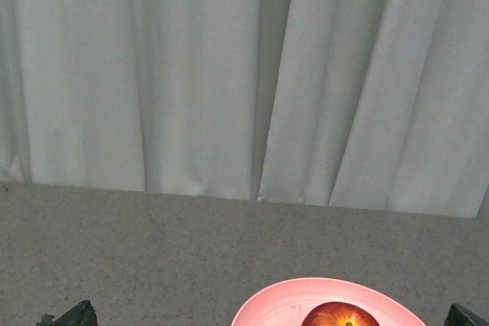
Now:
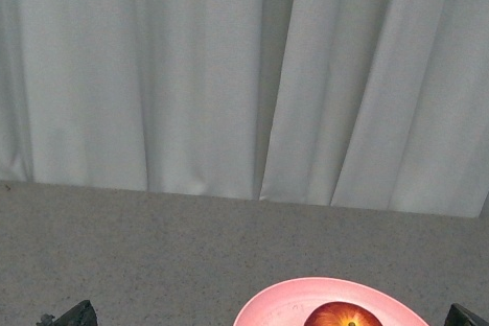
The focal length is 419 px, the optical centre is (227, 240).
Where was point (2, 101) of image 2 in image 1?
[0, 102]
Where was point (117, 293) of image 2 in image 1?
[115, 293]
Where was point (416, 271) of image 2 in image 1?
[413, 271]
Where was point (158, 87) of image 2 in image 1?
[156, 88]
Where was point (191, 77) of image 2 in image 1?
[189, 78]
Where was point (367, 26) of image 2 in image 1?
[364, 27]
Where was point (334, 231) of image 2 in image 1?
[332, 231]
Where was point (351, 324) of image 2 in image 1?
[348, 324]
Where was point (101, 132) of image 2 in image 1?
[99, 132]
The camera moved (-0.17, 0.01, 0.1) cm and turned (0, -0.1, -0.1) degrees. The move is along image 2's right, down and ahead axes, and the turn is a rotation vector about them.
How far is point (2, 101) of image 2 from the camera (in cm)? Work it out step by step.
Match in image 1: (0, 102)
Lens distortion: small
With the camera's turn undone = (0, 102) rotated by (0, 0.1, 0.1) degrees = (1, 102)
Shift in x = 1 - 2 = -1 px, too small to triangulate
Depth ≈ 67.7 cm
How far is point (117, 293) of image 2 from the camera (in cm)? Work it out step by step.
Match in image 1: (115, 293)
Lens distortion: small
With the camera's turn undone = (115, 293) rotated by (0, 0.1, 0.1) degrees = (116, 293)
Shift in x = 116 - 117 = -1 px, too small to triangulate
Depth ≈ 51.2 cm
